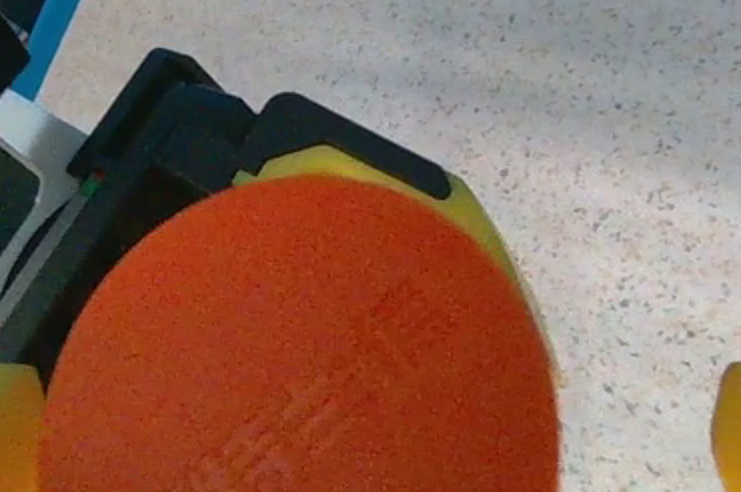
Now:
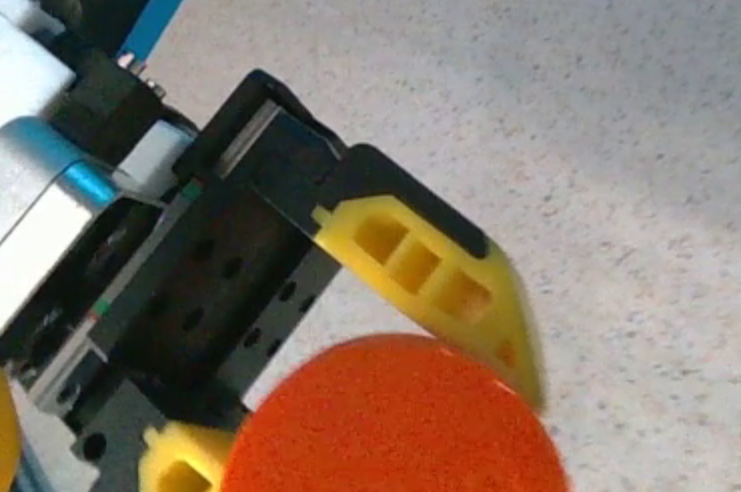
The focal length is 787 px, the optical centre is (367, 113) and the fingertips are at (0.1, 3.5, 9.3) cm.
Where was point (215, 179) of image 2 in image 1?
[118, 169]
